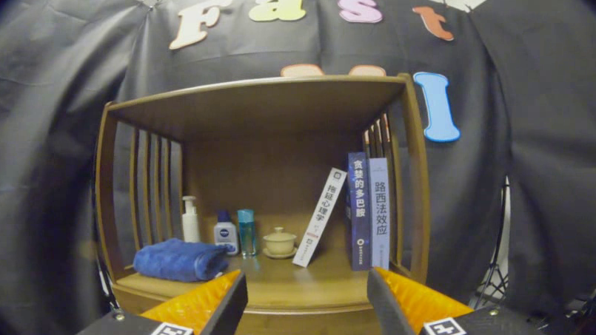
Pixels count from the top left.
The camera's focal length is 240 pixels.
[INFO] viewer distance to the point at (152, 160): 20 inches
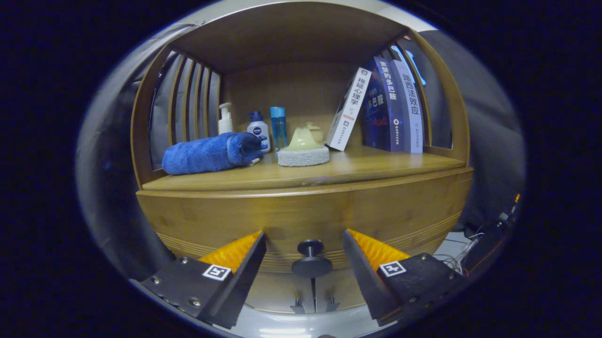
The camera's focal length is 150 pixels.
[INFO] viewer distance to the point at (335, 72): 16 inches
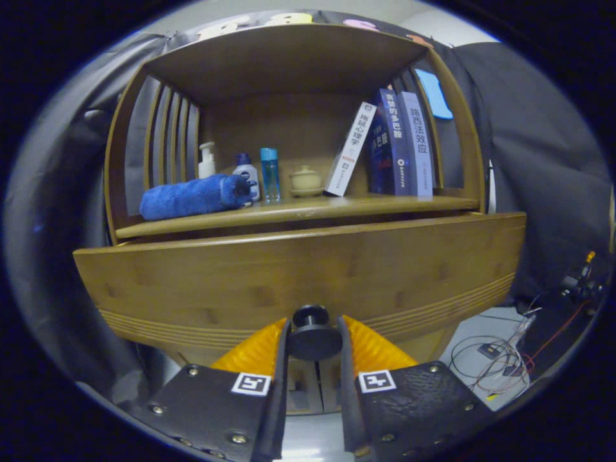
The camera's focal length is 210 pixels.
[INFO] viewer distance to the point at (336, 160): 18 inches
